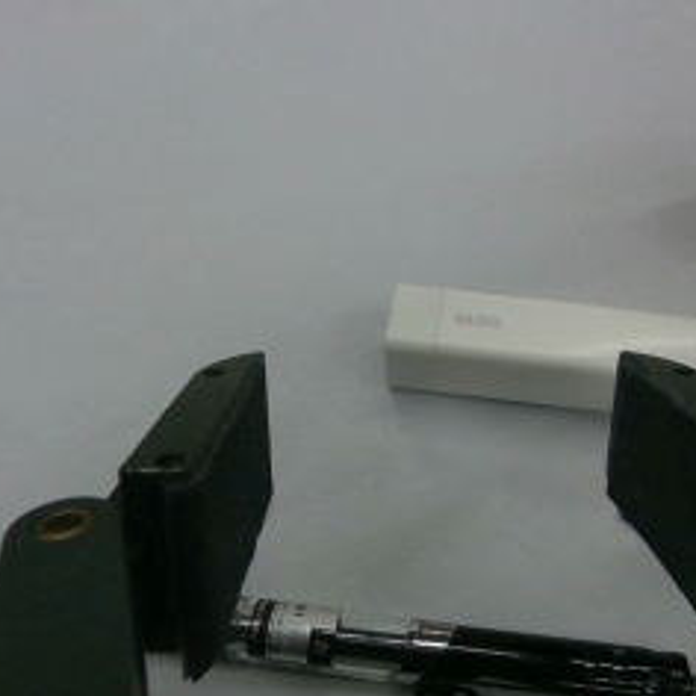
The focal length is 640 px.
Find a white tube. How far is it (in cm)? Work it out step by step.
Position in the image: (473, 346)
Endpoints: (584, 408), (594, 308)
Apparent size = sqrt((594 - 584)**2 + (408 - 308)**2) = 100 px
Real size ~ 2.4 cm
Distance from the camera = focal length * real size / apparent size = 640 * 2.4 / 100 = 15.4 cm
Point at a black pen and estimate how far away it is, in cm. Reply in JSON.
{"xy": [464, 665], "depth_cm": 12.0}
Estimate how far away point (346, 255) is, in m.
0.19
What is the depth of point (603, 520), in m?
0.14
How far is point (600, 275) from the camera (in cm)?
18.4
